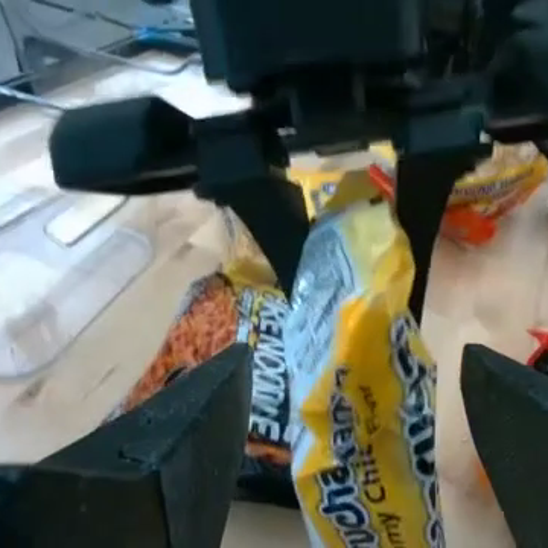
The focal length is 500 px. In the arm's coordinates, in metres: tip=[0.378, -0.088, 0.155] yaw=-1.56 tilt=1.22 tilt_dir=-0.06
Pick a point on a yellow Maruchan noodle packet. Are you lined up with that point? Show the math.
Yellow Maruchan noodle packet: at (358, 360)
Going straight down, the gripper lands at: (358, 364)
Gap right in the picture ≈ 0.000 m
Gap up in the picture ≈ 0.001 m
Picture right, in the arm's axes = (cos(yaw), sin(yaw)) = (cos(-1.56), sin(-1.56)) = (0.011, -1.000)
Picture up, in the arm's axes = (-sin(yaw), cos(yaw)) = (1.000, 0.011)
Move = gap right × picture right + gap up × picture up = 0.000 × (0.011, -1.000) + 0.001 × (1.000, 0.011) = (0.001, 0.000) m
Goal = tip + move = (0.378, -0.088) + (0.001, 0.000) = (0.379, -0.088) m
Distance to move = √(0.001² + 0.000²) = 0.001 m
Lined up (within 0.02 m)? 0.001 < 0.02, so yes
